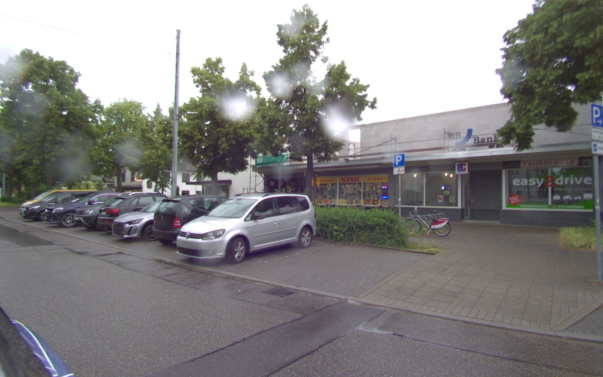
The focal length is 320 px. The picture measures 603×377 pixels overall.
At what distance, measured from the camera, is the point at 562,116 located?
10.3 metres

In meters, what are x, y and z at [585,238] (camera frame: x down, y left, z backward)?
(1.51, -8.88, -10.22)

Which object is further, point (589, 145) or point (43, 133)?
point (43, 133)

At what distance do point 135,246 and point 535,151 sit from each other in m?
17.5

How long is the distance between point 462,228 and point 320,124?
8472 millimetres

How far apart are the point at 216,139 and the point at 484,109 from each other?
15931mm

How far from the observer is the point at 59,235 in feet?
42.6

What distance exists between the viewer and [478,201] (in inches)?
763

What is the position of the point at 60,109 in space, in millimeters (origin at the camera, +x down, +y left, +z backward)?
(-6136, 19230, -25230)

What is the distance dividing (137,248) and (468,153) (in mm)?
16050

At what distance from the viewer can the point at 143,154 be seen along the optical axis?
1174 inches

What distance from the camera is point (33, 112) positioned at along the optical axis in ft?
85.0

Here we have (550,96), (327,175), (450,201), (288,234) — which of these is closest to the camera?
(288,234)

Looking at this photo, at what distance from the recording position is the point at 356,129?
22879 mm

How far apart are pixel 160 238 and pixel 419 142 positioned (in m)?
15.9

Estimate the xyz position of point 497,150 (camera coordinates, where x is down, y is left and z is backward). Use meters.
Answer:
(-1.85, -9.78, -16.23)

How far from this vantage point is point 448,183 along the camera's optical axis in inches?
754

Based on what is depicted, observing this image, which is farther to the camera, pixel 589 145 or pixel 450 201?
pixel 450 201

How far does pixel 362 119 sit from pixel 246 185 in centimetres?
1990

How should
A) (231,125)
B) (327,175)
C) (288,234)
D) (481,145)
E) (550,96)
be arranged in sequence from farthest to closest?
(327,175) > (231,125) > (481,145) > (550,96) > (288,234)

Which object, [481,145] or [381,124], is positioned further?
[381,124]

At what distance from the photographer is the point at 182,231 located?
25.2 feet

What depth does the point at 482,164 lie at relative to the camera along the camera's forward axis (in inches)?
704
